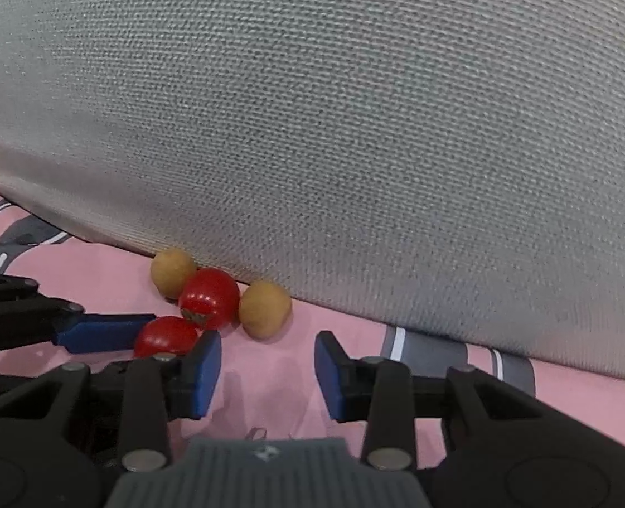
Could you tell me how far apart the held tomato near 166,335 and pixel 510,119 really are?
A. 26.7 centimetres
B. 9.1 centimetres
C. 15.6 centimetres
C
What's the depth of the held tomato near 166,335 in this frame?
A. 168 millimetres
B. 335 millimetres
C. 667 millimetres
A
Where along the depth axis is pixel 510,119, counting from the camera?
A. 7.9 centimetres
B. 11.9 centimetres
B
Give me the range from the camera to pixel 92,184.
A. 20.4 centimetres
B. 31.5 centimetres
A
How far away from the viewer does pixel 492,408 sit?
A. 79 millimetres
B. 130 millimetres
A
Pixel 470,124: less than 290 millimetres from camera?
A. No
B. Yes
B
